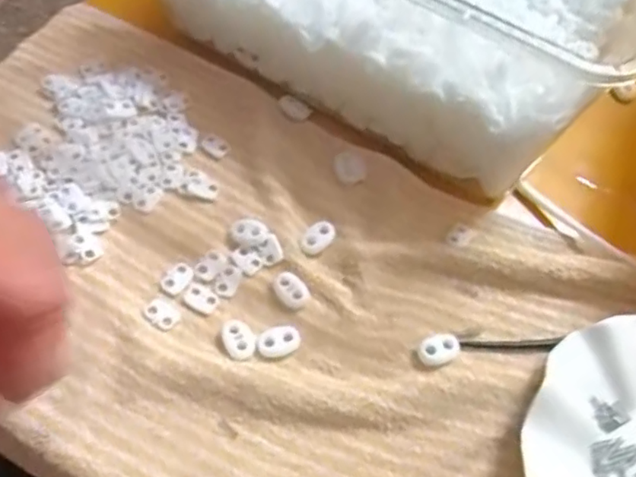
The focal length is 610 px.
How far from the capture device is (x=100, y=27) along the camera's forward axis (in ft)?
1.416

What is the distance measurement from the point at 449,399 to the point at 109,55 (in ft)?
1.039

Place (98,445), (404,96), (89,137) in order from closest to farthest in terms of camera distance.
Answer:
(98,445), (404,96), (89,137)

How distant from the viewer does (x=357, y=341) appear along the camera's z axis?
1.084 feet

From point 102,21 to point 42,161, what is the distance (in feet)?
0.410

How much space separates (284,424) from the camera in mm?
306

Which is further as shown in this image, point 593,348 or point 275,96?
point 275,96

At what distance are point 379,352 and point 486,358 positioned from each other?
5.9 cm

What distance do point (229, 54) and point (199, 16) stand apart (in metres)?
0.031

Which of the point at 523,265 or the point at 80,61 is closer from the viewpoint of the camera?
the point at 523,265

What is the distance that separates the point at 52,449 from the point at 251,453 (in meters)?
0.097

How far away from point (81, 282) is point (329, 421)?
6.17 inches

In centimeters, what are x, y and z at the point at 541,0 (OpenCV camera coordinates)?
(14.5, -15.5, 39.6)

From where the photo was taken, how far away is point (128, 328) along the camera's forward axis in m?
0.324

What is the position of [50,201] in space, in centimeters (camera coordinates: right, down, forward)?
(-15.7, -2.2, 35.7)

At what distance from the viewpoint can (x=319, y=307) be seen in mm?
339

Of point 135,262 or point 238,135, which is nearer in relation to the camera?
point 135,262

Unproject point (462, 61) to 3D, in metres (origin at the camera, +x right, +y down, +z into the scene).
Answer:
(0.076, -0.094, 0.320)

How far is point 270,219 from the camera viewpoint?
14.07 inches

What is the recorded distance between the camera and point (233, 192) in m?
0.369

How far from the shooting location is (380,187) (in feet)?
1.236

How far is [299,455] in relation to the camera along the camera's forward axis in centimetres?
30.0

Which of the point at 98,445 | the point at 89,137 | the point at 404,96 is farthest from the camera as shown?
the point at 89,137
